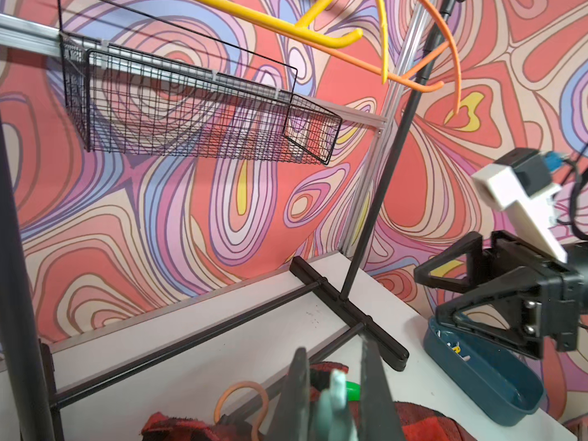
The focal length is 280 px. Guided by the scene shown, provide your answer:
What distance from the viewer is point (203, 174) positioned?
58.9 centimetres

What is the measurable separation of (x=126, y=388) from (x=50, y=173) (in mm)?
329

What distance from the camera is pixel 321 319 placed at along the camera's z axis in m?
0.69

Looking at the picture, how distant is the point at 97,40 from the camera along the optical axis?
358 millimetres

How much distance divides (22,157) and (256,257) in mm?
496

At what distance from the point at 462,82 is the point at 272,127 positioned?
0.52 meters

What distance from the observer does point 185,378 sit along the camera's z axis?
0.51m

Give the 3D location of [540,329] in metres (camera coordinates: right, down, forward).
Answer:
(0.201, 0.083, 0.213)

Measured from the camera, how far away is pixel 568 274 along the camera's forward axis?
0.663 feet

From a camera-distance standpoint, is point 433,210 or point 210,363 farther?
point 433,210

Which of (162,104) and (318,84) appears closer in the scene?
(162,104)

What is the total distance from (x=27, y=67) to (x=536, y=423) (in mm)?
1048

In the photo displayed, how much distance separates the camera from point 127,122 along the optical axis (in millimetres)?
463

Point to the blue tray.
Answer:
(490,377)

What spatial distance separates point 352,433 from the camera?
0.06m

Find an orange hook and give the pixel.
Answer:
[238, 395]

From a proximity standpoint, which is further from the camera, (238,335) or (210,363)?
(238,335)

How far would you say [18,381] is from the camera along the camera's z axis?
0.28 meters

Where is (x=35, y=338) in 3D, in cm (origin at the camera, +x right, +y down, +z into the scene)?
(-23.0, 9.8, 27.3)
